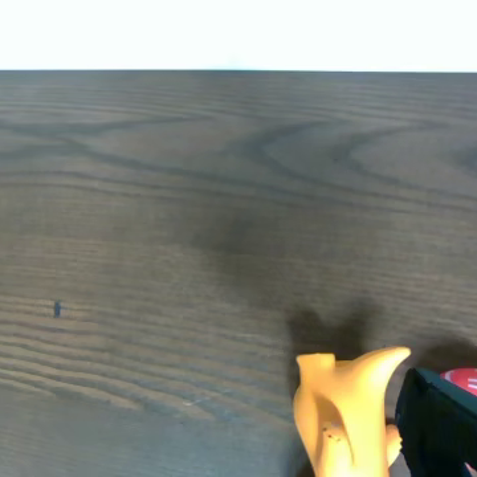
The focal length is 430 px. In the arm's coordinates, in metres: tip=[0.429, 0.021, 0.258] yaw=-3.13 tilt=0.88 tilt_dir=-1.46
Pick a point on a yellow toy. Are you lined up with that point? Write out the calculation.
Yellow toy: at (351, 444)
Where the gripper would land if lowered straight down: (225, 419)
Offset right in the picture ≈ 0.079 m
Offset up in the picture ≈ -0.016 m
Picture right, in the arm's axes = (cos(yaw), sin(yaw)) = (cos(-3.13), sin(-3.13)) = (-1.000, -0.012)
Picture up, in the arm's axes = (-sin(yaw), cos(yaw)) = (0.012, -1.000)
Move = offset right · picture right + offset up · picture up = 0.079 · (-1.000, -0.012) + (-0.016) · (0.012, -1.000) = (-0.079, 0.015) m
Target = tip + move = (0.429, 0.021) + (-0.079, 0.015) = (0.350, 0.036) m
Length of the move = √((-0.079)² + 0.015²) = 0.080 m
Lined up (within 0.02 m)? 0.080 ≥ 0.02, so no
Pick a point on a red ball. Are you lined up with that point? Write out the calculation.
Red ball: at (476, 379)
Where the gripper would land if lowered straight down: (225, 419)
Offset right in the picture ≈ 0.164 m
Offset up in the picture ≈ 0.022 m
Picture right, in the arm's axes = (cos(yaw), sin(yaw)) = (cos(-3.13), sin(-3.13)) = (-1.000, -0.012)
Picture up, in the arm's axes = (-sin(yaw), cos(yaw)) = (0.012, -1.000)
Move = offset right · picture right + offset up · picture up = 0.164 · (-1.000, -0.012) + 0.022 · (0.012, -1.000) = (-0.164, -0.024) m
Target = tip + move = (0.429, 0.021) + (-0.164, -0.024) = (0.265, -0.003) m
Length of the move = √((-0.164)² + (-0.024)²) = 0.166 m
Lined up (within 0.02 m)? 0.166 ≥ 0.02, so no
